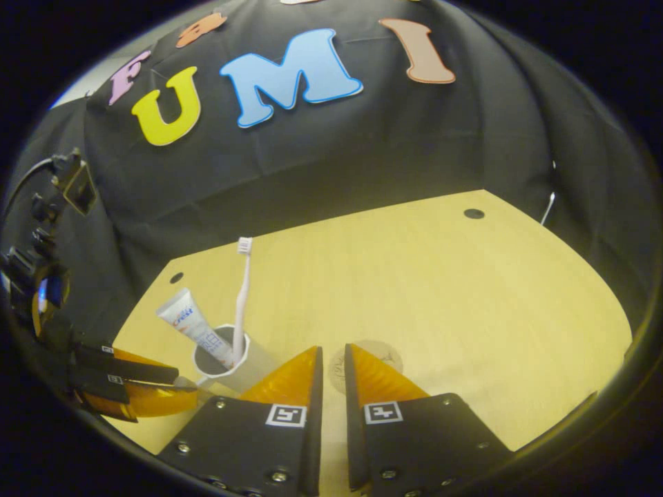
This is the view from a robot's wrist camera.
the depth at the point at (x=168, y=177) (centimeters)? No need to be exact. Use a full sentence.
The estimated depth of the point at (x=168, y=177) from the camera is 60 centimeters.
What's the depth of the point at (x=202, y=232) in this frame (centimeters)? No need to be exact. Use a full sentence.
From the viewpoint of this photo, the point at (x=202, y=232) is 72 centimeters away.
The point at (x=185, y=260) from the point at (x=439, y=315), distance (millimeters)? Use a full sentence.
distance from the point at (x=185, y=260) to the point at (x=439, y=315) is roughly 780 millimeters
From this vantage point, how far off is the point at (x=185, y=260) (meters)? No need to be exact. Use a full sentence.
The distance from the camera to the point at (x=185, y=260) is 0.68 meters.
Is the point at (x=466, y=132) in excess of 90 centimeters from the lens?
nope
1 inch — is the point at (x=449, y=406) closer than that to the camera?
nope
